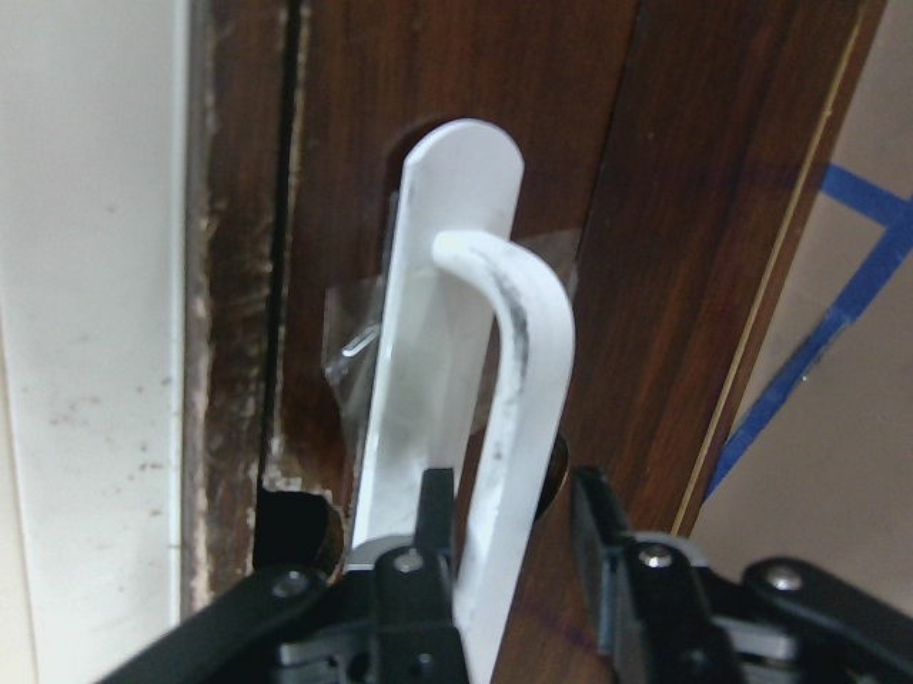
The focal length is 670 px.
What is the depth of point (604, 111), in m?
0.151
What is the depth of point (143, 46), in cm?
9.6
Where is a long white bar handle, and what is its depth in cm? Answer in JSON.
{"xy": [451, 257], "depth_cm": 12.4}
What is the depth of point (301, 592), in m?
0.103
